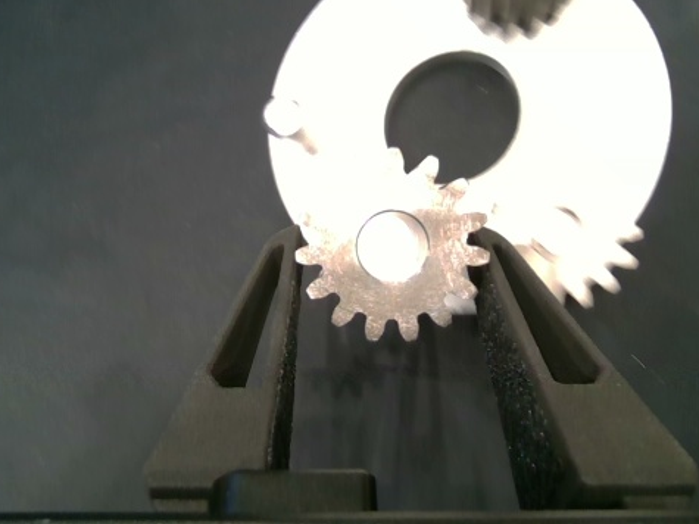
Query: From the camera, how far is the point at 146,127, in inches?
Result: 8.3 in
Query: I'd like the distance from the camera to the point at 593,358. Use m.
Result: 0.080 m
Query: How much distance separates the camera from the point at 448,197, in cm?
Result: 10.3 cm
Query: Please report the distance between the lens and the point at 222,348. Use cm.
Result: 8.2 cm
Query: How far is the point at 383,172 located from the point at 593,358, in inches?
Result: 2.1 in
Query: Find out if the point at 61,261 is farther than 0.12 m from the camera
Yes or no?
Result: yes
